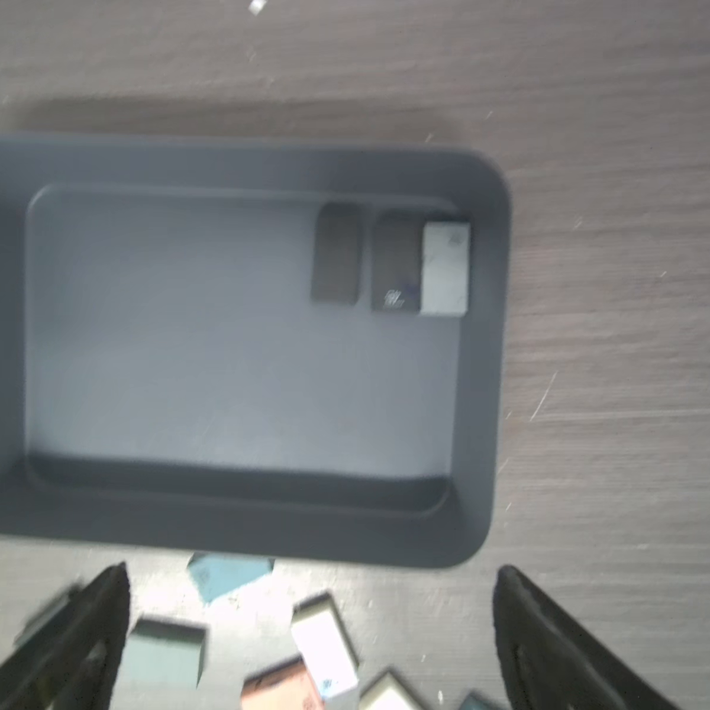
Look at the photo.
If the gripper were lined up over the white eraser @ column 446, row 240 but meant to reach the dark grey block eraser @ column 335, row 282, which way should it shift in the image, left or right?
left
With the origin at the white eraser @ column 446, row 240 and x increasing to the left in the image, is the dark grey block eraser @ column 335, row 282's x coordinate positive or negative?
positive
